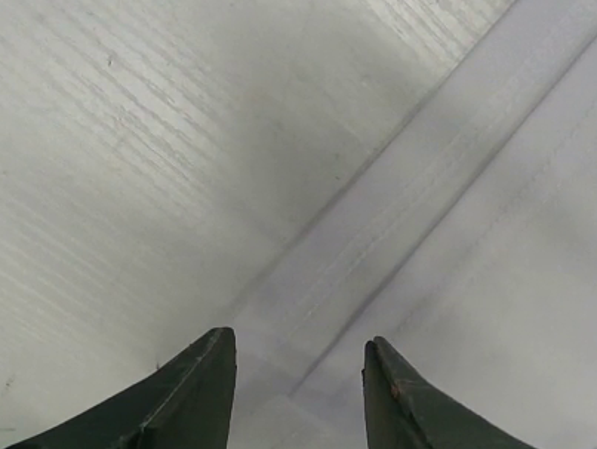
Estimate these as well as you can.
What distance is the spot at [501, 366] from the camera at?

0.180 m.

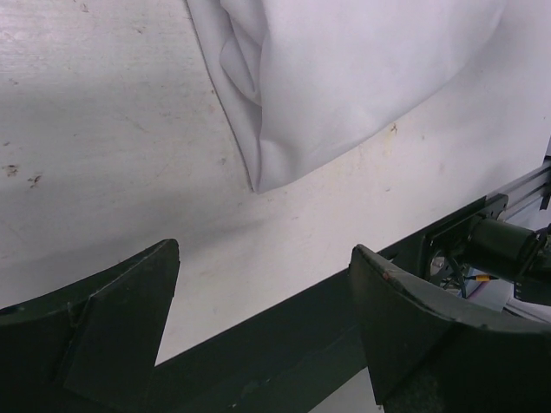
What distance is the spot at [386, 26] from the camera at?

0.178 m.

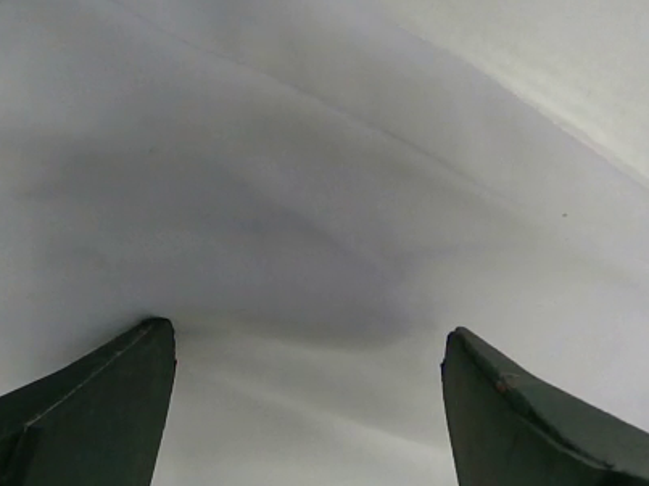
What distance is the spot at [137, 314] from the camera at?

0.143 m.

